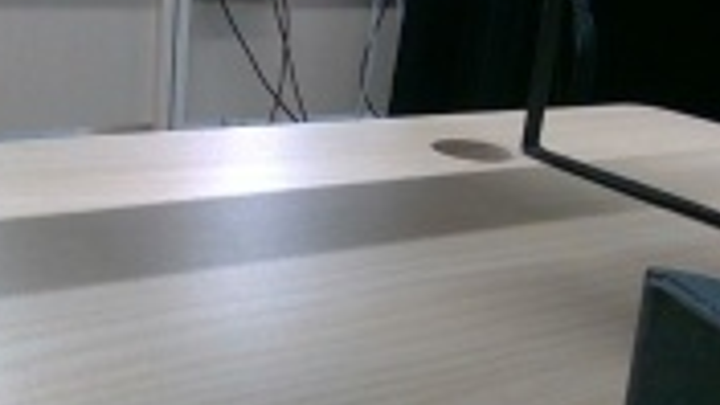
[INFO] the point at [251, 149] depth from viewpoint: 0.47 meters.
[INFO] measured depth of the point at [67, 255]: 0.31 meters.
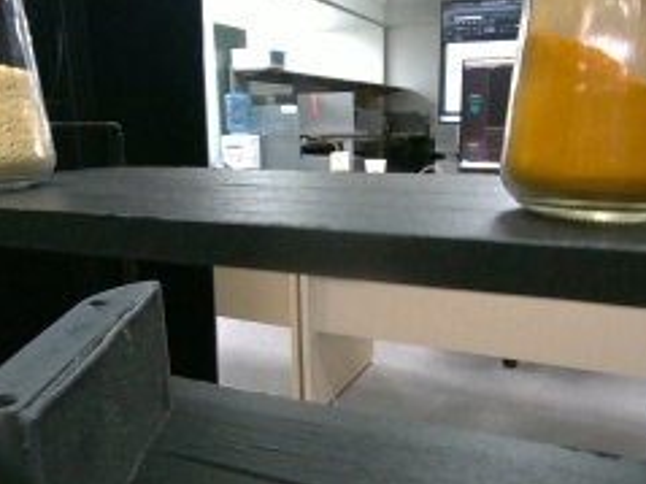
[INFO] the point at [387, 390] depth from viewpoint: 2.10 meters.
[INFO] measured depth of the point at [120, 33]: 1.41 meters.
